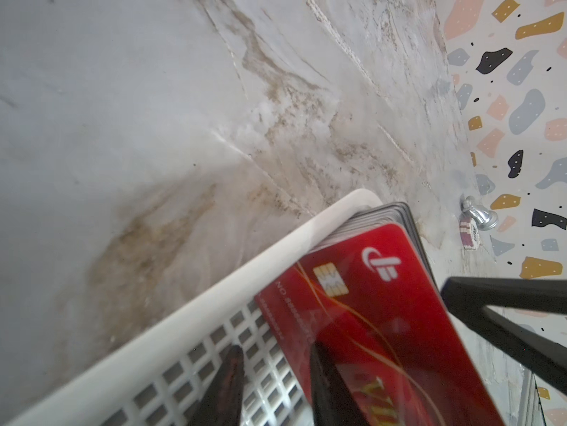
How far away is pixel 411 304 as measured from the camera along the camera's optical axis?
66 millimetres

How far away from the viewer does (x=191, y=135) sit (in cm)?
10.3

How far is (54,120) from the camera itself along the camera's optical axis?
0.246 ft

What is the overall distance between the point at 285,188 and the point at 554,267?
561 mm

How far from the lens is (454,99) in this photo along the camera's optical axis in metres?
0.396

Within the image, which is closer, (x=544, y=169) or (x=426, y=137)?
(x=426, y=137)

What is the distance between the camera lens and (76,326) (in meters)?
0.069

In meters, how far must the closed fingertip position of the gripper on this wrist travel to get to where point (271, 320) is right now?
0.017

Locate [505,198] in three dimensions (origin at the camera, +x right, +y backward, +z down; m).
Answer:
(0.405, -0.451, -0.023)

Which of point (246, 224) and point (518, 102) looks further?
point (518, 102)

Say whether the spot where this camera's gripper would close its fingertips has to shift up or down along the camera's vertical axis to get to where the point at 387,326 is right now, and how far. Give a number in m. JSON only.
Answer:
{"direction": "up", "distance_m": 0.022}

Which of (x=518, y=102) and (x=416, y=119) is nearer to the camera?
(x=416, y=119)

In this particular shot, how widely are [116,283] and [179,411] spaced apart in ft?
0.157

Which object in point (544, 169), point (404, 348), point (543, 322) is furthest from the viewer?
point (543, 322)

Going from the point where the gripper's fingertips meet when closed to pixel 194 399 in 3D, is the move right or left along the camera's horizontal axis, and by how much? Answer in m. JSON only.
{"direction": "left", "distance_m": 0.029}

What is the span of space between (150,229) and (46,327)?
0.124ft

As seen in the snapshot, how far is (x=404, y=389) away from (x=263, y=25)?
17.7cm

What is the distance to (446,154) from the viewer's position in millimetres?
326

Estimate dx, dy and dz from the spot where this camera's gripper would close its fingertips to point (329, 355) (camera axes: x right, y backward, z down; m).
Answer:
(0.022, 0.000, -0.003)

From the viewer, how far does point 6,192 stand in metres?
0.065

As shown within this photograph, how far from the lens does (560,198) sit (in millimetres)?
406

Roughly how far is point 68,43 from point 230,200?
74mm

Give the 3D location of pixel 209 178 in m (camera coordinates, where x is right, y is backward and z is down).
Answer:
(-0.033, -0.105, -0.014)

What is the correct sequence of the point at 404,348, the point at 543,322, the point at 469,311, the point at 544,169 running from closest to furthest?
the point at 404,348
the point at 469,311
the point at 544,169
the point at 543,322

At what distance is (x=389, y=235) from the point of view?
0.064 meters

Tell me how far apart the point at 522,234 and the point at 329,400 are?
22.30 inches

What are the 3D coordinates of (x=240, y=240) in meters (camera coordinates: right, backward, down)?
(-0.020, -0.110, 0.012)
